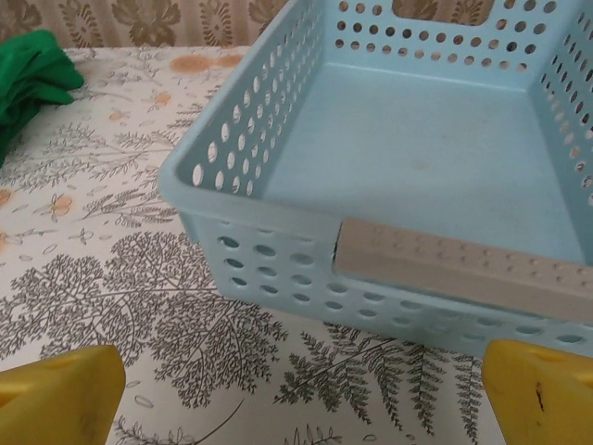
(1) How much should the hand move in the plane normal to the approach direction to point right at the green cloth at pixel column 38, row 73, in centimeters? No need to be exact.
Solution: Left: 19 cm, up: 6 cm.
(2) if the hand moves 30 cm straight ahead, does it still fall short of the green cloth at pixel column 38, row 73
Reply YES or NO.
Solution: NO.
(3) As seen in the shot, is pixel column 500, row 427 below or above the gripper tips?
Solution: Below.
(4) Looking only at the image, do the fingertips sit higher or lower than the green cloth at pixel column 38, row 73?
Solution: Lower.
